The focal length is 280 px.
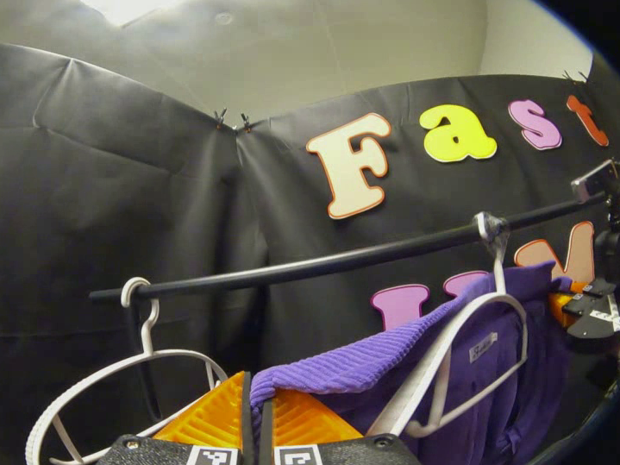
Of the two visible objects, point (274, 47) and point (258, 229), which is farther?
point (274, 47)

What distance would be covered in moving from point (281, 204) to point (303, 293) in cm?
32.3

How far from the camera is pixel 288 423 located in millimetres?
84

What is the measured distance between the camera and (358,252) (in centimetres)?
23.5

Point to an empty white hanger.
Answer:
[120, 378]

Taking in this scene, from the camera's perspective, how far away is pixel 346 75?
172.7 centimetres

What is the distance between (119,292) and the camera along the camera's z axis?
224mm

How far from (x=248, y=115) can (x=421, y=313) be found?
105.0 cm

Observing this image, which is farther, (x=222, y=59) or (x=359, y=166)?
(x=222, y=59)

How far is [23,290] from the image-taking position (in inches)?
8.08

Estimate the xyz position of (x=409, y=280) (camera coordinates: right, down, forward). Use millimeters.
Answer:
(260, 136, 671)

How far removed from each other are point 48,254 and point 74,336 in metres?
0.145

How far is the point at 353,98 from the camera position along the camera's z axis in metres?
0.870

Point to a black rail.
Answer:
[327,261]

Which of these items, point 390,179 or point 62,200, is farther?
point 390,179

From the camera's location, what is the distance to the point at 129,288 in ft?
0.732

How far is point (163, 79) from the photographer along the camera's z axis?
1571mm

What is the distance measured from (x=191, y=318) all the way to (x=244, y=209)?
1.482 ft

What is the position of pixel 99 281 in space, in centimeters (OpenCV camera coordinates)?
(-32.8, 8.8, 33.5)

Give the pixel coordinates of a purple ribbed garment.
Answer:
(361,361)
